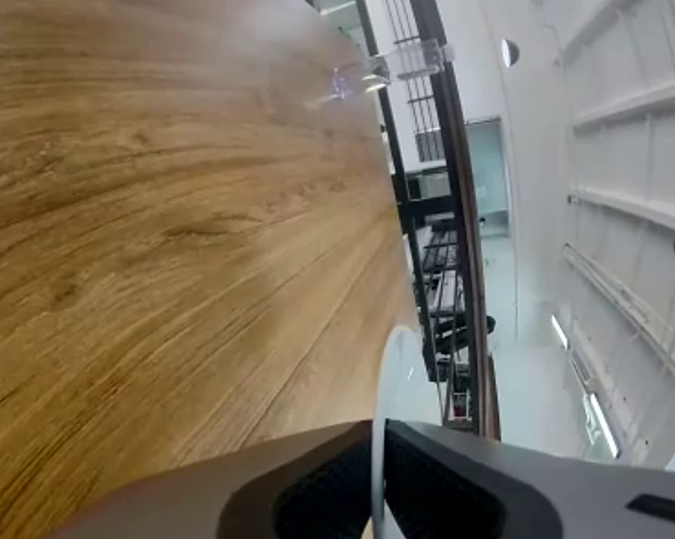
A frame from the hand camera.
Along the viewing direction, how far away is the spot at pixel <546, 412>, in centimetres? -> roughly 373.3 centimetres
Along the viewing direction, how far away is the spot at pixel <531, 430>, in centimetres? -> roughly 364.1 centimetres
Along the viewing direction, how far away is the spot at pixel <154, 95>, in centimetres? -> roughly 18.0 centimetres
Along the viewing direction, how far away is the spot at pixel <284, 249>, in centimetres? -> roughly 31.2 centimetres
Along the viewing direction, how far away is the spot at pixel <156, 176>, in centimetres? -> roughly 18.4 centimetres
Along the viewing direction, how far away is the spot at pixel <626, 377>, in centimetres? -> roughly 260.2 centimetres
